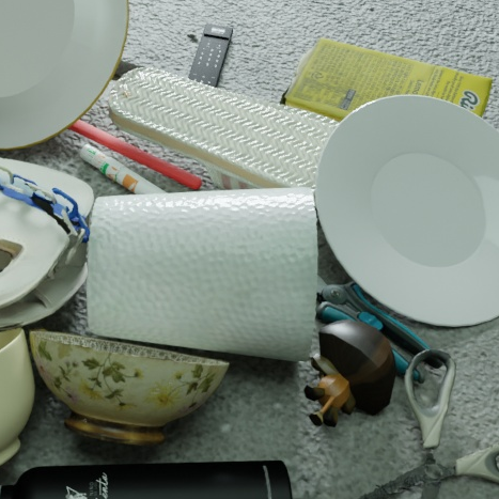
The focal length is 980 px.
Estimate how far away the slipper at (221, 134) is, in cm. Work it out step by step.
Edges: (106, 102), (319, 161)
Actual span across the line of sight ≈ 20.2 cm
Span in the image = √((319 − 106)² + (161 − 102)²) = 221 px
Depth = focal length × actual span / span in the image = 980 × 20.2 / 221 = 89.6 cm
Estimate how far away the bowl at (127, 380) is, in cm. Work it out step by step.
Edges: (28, 340), (225, 373)
Actual span across the line of sight ≈ 14.0 cm
Span in the image = √((225 − 28)² + (373 − 340)²) = 200 px
Depth = focal length × actual span / span in the image = 980 × 14.0 / 200 = 68.6 cm
